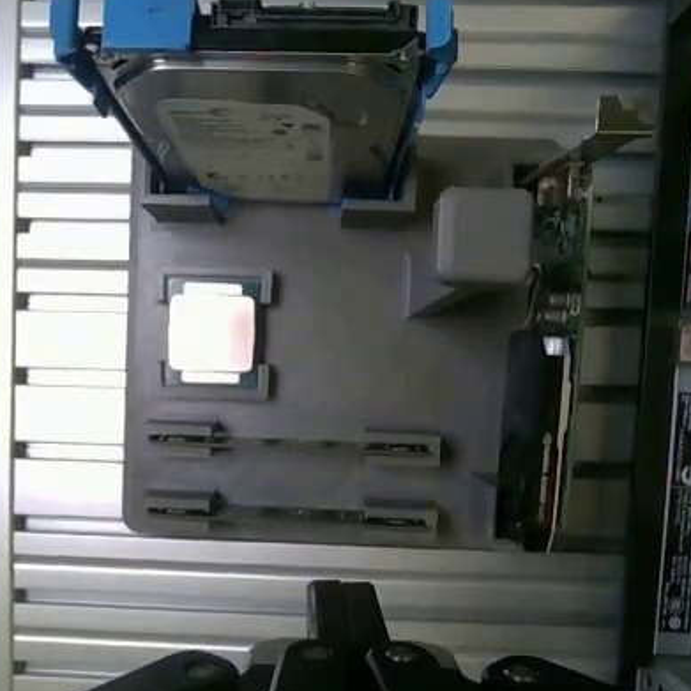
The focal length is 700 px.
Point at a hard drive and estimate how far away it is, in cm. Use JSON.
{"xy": [258, 128], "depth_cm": 25.1}
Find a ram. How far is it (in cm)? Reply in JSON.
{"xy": [296, 513], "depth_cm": 35.8}
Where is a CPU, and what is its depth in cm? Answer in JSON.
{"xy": [211, 329], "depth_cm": 34.1}
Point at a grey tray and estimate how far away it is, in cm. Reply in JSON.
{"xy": [303, 359], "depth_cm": 35.3}
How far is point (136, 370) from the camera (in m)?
0.36
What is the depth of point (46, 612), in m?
0.38
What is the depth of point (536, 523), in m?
0.28
